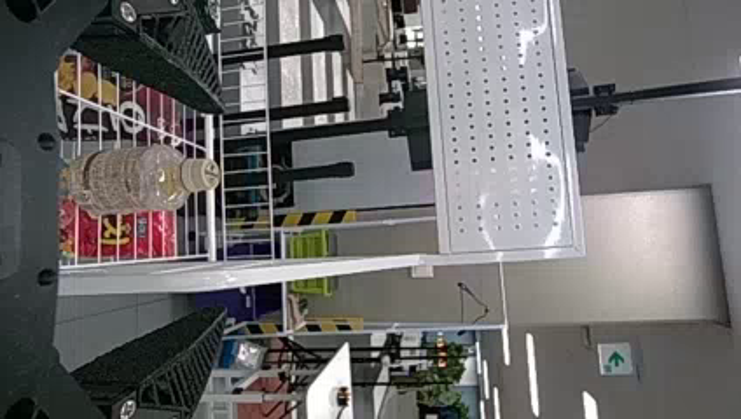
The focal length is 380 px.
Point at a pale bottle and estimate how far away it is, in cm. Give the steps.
Pixel: (138, 178)
Opposite edges: (137, 147), (142, 210)
Span in the image = sqrt((142 - 137)^2 + (210 - 147)^2) = 63 px
Actual span: about 5.6 cm
Depth = focal length * actual span / span in the image = 380 * 5.6 / 63 = 33.8 cm
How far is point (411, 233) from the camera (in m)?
2.06
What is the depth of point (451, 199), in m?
0.52
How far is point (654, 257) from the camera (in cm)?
179.5
